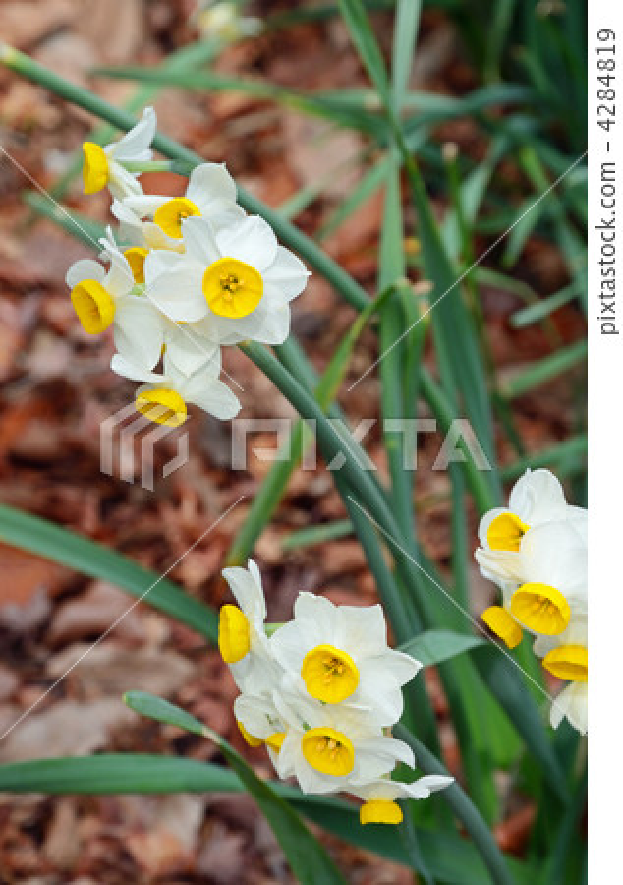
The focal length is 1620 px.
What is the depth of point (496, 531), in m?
0.340
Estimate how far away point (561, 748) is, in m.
0.432
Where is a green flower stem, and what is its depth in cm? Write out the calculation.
Location: (376, 563)
Endpoints: (293, 339), (439, 748)
Apparent span = √((439 - 293)² + (748 - 339)²) = 434 px
Physical span ≈ 10.4 cm
Depth = focal length × physical span / apparent span = 1620 × 10.4 / 434 = 38.8 cm
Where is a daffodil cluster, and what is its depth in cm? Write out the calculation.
Location: (181, 278)
Endpoints: (146, 109), (217, 415)
Apparent span = √((217 - 146)² + (415 - 109)²) = 314 px
Physical span ≈ 6.5 cm
Depth = focal length × physical span / apparent span = 1620 × 6.5 / 314 = 33.5 cm
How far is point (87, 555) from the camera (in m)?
0.452
